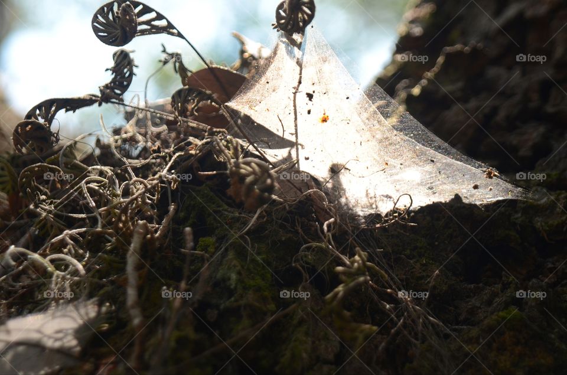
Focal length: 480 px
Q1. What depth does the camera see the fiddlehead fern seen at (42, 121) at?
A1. About 5.8 in.

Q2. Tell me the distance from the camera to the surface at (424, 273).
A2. About 5.1 in.

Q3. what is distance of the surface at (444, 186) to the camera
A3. About 5.8 in.

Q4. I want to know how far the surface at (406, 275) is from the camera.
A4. About 5.0 in.

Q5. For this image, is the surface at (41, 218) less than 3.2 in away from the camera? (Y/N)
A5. N.

